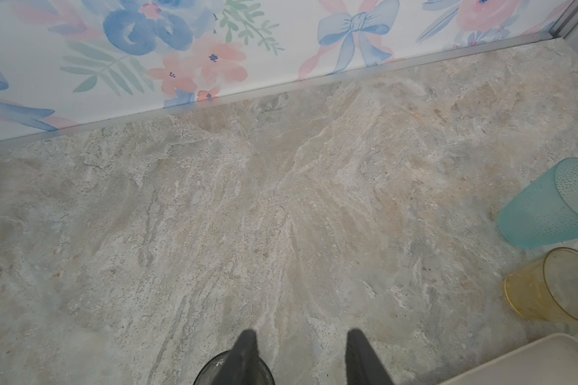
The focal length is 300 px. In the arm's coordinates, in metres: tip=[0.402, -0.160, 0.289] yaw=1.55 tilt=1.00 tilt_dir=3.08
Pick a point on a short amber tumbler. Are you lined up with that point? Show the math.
Short amber tumbler: pixel (558, 292)
Where the gripper would land if lowered straight down: (289, 353)
Offset right in the image ≈ 0.293 m
Offset up in the image ≈ 0.054 m
Image right, in the arm's axes = (cos(yaw), sin(yaw)) = (cos(1.55), sin(1.55)) = (0.021, 1.000)
Image up, in the arm's axes = (-sin(yaw), cos(yaw)) = (-1.000, 0.021)
Move = offset right · image right + offset up · image up = 0.293 · (0.021, 1.000) + 0.054 · (-1.000, 0.021) = (-0.048, 0.294) m
New position = tip + move = (0.402, -0.160) + (-0.048, 0.294) = (0.354, 0.134) m
Length of the move = √((-0.048)² + 0.294²) = 0.298 m
Lined up (within 0.02 m)? 0.298 ≥ 0.02, so no
